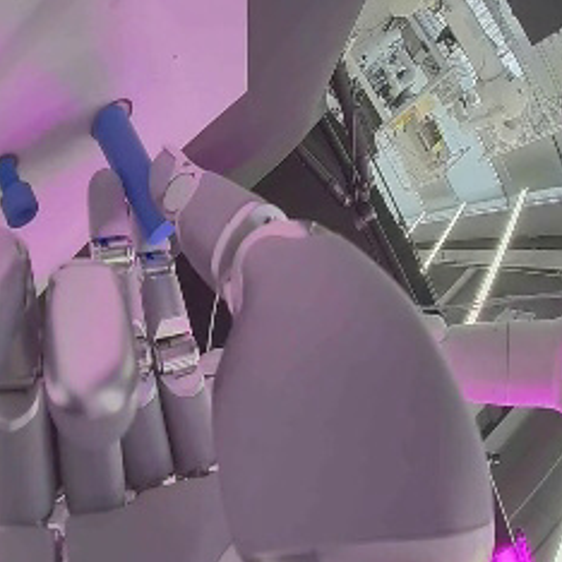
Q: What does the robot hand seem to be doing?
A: Gripping a blue peg
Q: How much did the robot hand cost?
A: I can't tell the price of the robot hand from a photo.
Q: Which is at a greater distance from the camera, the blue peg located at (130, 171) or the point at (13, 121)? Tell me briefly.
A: Looks like the blue peg located at (130, 171).
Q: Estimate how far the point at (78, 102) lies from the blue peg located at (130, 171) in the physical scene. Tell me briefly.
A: I get 3.2 centimeters.
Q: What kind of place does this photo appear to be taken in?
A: It looks like an indoor lab or workshop, with machinery and bright strip lights in view.
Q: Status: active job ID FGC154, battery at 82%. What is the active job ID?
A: The active job ID is FGC154.
